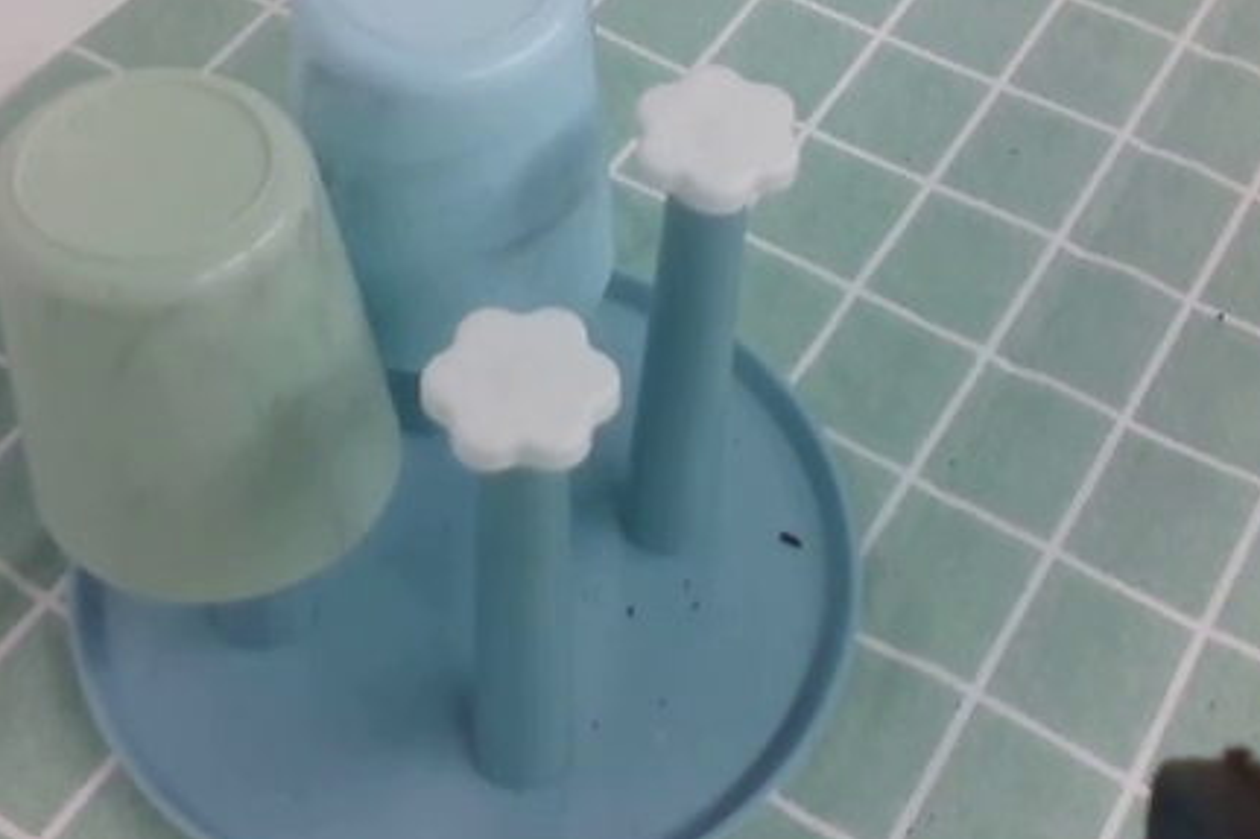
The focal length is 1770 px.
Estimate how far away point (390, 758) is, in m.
0.39
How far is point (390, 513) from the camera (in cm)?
42.8
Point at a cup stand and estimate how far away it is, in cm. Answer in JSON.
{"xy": [337, 805], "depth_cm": 38.5}
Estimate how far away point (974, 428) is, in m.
0.46
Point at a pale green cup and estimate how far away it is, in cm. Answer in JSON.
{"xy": [197, 328], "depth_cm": 30.8}
